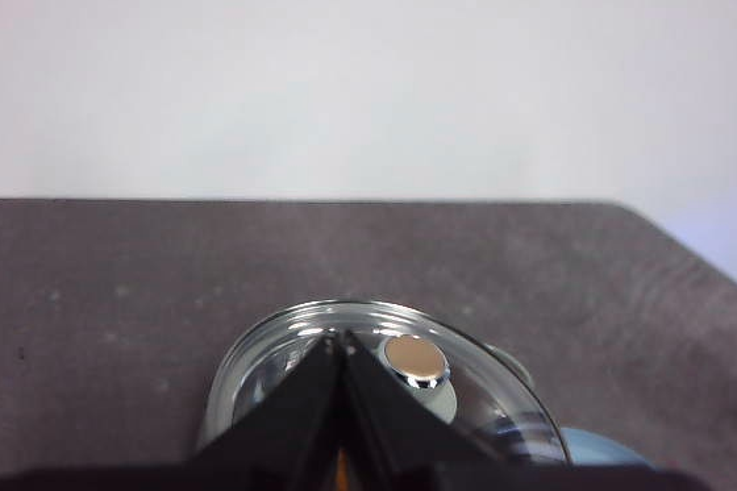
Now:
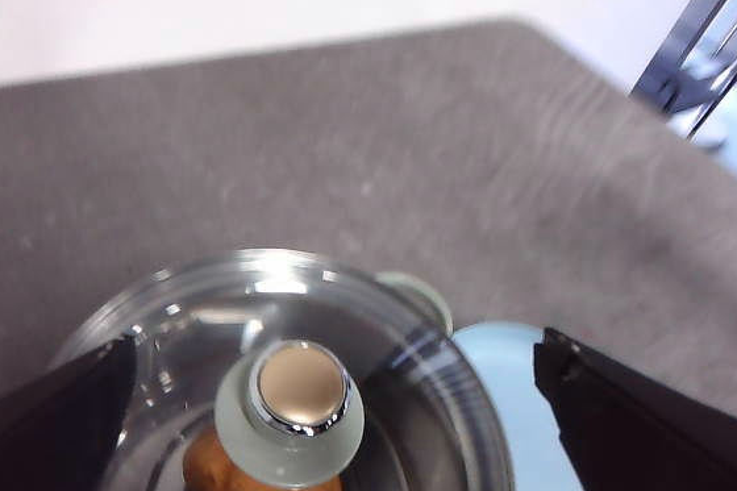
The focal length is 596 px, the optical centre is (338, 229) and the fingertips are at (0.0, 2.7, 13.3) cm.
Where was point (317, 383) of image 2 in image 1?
[427, 360]
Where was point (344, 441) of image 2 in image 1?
[444, 405]
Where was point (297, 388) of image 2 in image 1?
[411, 360]
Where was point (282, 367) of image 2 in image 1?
[402, 346]
